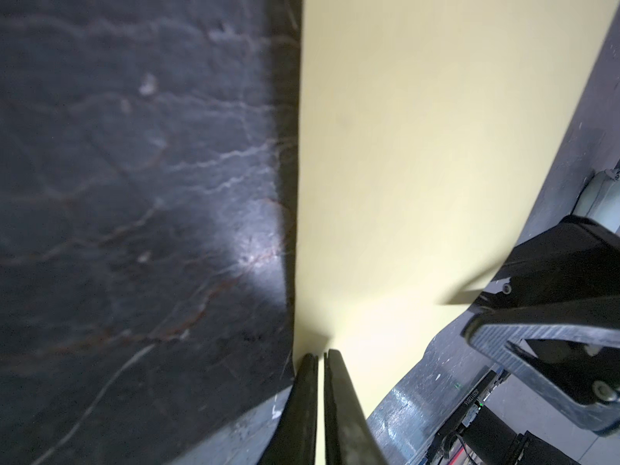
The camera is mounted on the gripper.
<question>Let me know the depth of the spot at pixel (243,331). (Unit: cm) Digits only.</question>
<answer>7.2</answer>
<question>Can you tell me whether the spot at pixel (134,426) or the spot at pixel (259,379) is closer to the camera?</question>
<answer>spot at pixel (134,426)</answer>
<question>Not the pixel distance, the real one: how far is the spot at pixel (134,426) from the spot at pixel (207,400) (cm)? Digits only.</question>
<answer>1.7</answer>
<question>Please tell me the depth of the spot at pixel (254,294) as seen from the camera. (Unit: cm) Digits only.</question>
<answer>6.9</answer>
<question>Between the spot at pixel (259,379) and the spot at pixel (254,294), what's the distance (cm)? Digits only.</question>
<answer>3.3</answer>
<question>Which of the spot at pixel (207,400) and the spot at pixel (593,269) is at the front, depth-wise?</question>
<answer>spot at pixel (207,400)</answer>
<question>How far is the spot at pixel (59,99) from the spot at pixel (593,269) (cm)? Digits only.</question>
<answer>19.8</answer>
